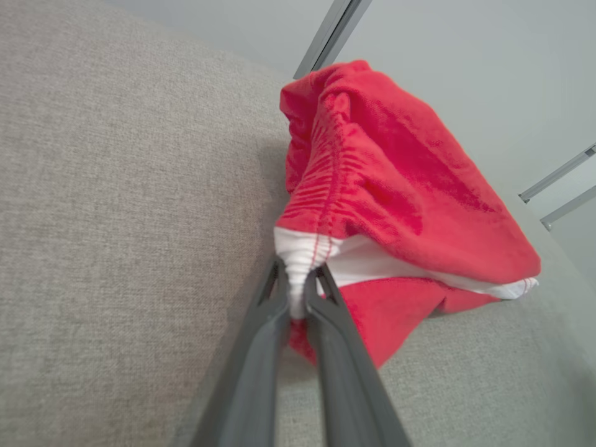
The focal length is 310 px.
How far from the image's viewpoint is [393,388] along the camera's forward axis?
0.157m

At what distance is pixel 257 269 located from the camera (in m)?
0.153

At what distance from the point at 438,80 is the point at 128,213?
29.79 inches

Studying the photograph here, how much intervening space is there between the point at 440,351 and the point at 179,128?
8.25 inches

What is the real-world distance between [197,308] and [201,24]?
1.786 ft

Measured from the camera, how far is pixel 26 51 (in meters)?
0.162

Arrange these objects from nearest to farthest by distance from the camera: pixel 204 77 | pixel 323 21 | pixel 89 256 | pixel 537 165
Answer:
pixel 89 256
pixel 204 77
pixel 323 21
pixel 537 165

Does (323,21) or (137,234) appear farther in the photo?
(323,21)

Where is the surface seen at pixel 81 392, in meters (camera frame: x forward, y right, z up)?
(0.097, -0.069, -0.054)

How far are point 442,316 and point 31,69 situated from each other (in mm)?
285

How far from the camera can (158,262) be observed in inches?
5.16

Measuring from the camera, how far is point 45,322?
10.1cm

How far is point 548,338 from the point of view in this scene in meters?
0.273

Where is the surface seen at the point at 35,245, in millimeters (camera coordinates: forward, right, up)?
(111, -96, -8)

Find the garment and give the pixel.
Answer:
(390, 187)

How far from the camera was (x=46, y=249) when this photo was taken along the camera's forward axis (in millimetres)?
112

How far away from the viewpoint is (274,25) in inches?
20.92

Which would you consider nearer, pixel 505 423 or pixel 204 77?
pixel 505 423
